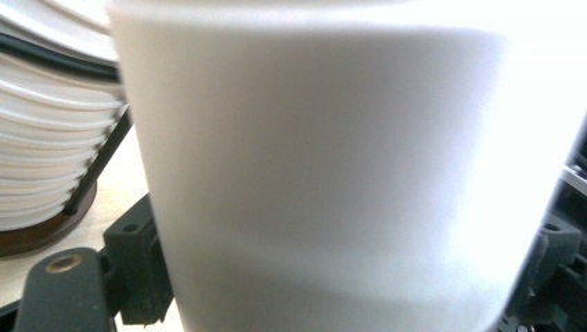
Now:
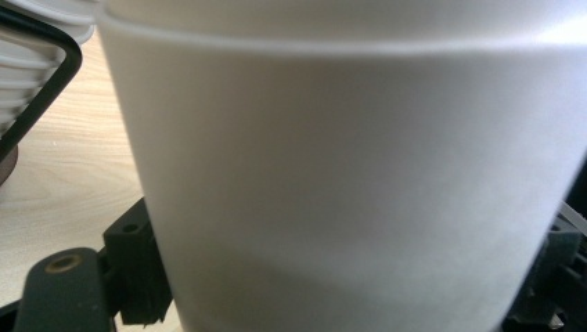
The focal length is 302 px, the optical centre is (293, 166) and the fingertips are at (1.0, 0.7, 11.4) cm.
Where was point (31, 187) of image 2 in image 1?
[110, 210]
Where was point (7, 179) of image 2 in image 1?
[91, 207]
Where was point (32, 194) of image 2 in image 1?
[112, 215]
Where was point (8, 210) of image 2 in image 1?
[96, 232]
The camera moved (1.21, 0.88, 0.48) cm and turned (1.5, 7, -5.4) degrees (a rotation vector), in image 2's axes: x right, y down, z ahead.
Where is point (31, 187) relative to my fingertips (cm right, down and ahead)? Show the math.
Match in image 1: (110, 210)
Lens distortion: small, but the point shifts too little to triangulate reliably
Depth by eye: about 20.2 cm
Right of the camera: about -17.8 cm
Down from the camera: about 1.4 cm
Offset = (right, down, depth) - fingertips = (-17.8, 1.4, 20.2) - (1.0, 0.7, 11.4) = (-18.8, 0.7, 8.8) cm
Between the fingers? no
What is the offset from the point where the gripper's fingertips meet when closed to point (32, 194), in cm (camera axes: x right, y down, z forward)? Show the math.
Match in image 1: (112, 215)
Lens distortion: small, but the point shifts too little to triangulate reliably
Depth by eye: about 20.0 cm
Right of the camera: about -17.5 cm
Down from the camera: about 1.9 cm
Offset = (right, down, depth) - fingertips = (-17.5, 1.9, 20.0) - (1.0, 0.7, 11.4) = (-18.5, 1.2, 8.6) cm
Between the fingers? no
